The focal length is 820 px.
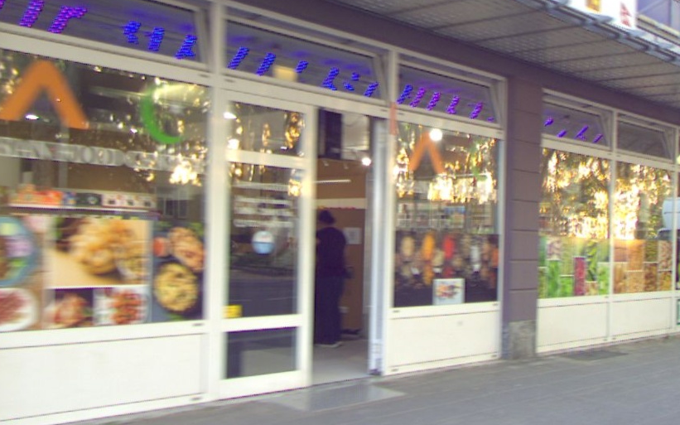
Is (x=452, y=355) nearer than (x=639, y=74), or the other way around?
(x=452, y=355)

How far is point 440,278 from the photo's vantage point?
8.17 meters

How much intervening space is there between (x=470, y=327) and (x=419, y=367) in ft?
3.10

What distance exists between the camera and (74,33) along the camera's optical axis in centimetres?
629

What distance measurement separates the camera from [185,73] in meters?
5.99

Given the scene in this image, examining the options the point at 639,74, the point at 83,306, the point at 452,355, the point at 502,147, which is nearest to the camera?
the point at 83,306

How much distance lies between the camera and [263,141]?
257 inches

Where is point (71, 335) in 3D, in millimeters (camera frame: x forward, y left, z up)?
(5315, 1764, -777)

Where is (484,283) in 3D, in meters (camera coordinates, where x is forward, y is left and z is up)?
(8.66, -1.50, -0.72)

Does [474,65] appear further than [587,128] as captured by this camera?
No

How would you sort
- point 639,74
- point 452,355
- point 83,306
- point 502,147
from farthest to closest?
point 639,74 > point 502,147 > point 452,355 > point 83,306

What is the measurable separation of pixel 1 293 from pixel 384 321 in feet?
11.8

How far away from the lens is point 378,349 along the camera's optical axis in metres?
7.64

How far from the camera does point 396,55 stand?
769cm

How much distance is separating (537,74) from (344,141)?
94.6 inches

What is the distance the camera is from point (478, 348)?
28.3 ft

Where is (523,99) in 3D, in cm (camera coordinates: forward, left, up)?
(898, -196, 116)

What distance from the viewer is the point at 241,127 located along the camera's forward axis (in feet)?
47.4

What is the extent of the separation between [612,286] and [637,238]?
37.6 inches

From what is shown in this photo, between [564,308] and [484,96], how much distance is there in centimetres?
261

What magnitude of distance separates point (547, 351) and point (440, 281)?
197 cm

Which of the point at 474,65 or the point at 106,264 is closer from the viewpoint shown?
the point at 106,264

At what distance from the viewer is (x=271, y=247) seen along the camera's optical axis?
6.54m
